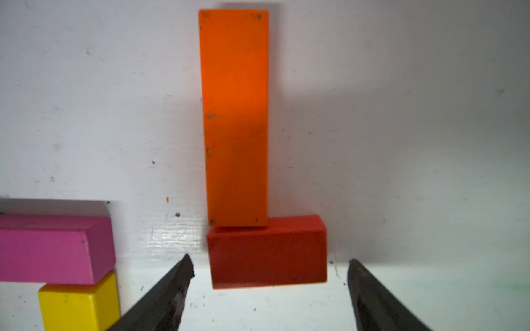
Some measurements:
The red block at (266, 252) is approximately 3 cm in width.
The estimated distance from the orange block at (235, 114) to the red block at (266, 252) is 6 cm.
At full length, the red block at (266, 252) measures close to 6 cm.
